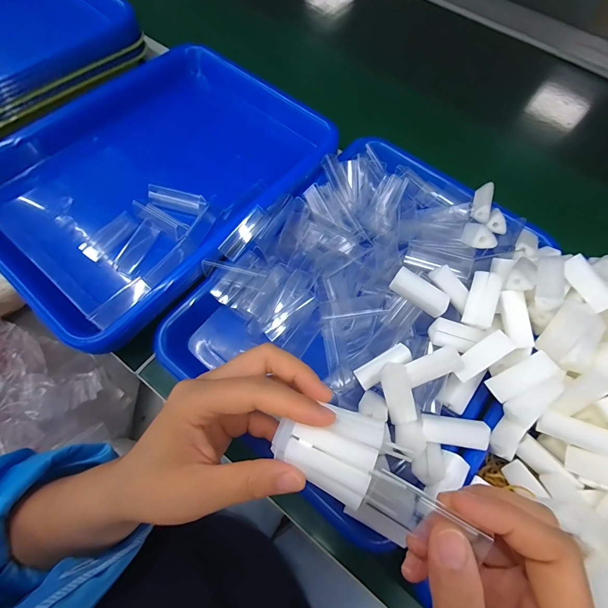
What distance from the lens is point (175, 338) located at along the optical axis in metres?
0.28

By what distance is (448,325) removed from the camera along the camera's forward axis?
256 millimetres

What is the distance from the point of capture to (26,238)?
0.32m

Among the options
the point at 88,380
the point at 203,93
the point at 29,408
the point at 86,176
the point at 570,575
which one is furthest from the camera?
the point at 88,380

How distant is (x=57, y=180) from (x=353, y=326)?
365mm

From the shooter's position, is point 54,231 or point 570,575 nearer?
point 570,575

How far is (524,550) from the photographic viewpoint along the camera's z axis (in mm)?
137

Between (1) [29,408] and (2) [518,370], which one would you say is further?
(1) [29,408]

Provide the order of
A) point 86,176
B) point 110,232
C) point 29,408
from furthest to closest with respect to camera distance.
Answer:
point 29,408 → point 86,176 → point 110,232

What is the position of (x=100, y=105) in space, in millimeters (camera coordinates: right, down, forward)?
(-224, -219, 359)

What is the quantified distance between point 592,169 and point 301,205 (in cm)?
164.0

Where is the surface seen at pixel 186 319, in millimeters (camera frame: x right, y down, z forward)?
(-104, 14, 289)

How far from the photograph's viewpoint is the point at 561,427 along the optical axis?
0.798 feet

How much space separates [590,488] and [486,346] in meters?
0.12

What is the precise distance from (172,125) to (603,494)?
1.834ft

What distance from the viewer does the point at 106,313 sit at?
29.2 cm

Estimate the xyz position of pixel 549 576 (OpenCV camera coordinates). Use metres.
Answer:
(0.100, 0.110, 0.132)

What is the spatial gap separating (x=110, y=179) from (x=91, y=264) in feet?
0.52

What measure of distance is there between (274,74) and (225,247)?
2017 mm

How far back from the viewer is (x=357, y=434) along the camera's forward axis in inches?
6.91

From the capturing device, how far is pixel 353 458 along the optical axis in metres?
0.17

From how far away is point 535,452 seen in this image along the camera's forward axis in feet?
0.81

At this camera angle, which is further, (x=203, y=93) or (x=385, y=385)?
(x=203, y=93)
